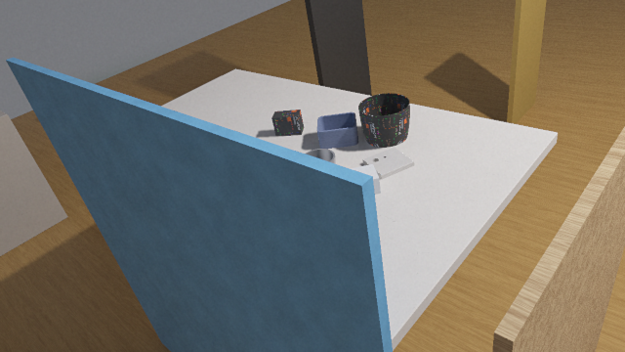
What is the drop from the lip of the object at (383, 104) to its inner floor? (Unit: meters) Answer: 0.090 m
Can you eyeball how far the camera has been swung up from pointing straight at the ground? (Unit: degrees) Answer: 57°
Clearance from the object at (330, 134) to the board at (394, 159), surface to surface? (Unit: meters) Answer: 0.088 m
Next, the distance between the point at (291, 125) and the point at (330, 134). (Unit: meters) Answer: 0.145 m
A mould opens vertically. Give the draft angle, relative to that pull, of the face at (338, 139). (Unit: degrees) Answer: 0°
